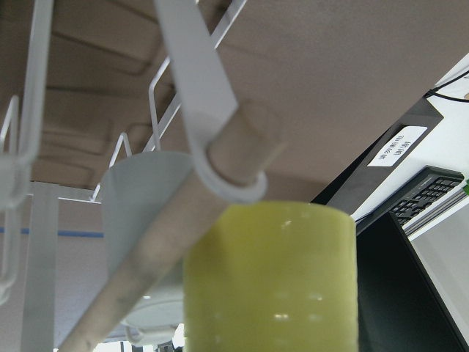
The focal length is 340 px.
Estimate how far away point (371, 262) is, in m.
0.490
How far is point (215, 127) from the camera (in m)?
0.083
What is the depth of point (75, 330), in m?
0.135
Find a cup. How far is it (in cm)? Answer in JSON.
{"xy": [271, 274], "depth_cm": 10.8}
